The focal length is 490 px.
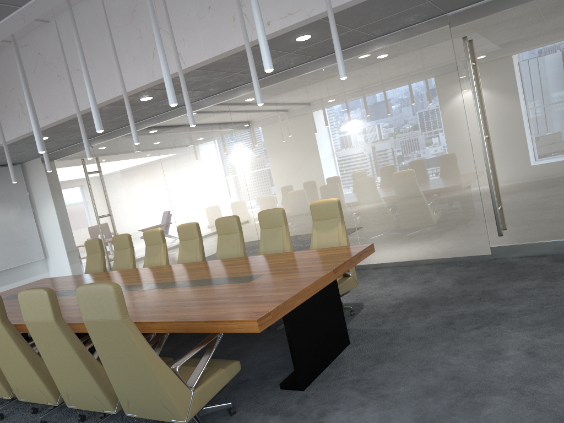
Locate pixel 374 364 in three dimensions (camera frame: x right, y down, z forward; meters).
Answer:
(0.84, 1.39, 4.44)

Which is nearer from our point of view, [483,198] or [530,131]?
[530,131]

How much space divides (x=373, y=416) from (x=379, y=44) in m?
5.47

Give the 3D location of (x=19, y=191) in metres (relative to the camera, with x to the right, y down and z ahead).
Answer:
(-6.66, -0.50, 12.39)

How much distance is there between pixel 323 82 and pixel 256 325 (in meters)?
5.30

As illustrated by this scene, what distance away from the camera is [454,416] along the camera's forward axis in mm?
3348

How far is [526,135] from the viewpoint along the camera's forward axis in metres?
6.53

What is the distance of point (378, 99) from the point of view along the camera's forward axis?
7.44 m

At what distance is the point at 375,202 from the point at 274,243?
2016 mm

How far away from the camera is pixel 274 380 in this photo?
180 inches

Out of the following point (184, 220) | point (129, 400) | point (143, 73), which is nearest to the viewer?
point (129, 400)

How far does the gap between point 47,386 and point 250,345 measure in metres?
2.16

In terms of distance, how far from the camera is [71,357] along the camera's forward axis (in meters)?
3.84

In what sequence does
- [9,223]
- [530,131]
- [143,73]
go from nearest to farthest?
[530,131] → [143,73] → [9,223]

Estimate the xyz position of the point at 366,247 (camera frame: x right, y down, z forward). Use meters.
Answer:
(0.91, 0.38, 5.26)

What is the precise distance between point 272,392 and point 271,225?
2.80m

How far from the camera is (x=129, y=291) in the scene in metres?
5.71

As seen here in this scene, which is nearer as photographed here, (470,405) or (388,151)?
(470,405)

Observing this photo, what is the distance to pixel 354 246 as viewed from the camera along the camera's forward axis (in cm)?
543

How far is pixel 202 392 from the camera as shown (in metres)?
3.67

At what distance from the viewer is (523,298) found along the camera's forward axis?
5250mm

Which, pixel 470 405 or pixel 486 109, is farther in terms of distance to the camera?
pixel 486 109

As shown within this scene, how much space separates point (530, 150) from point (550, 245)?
51.8 inches
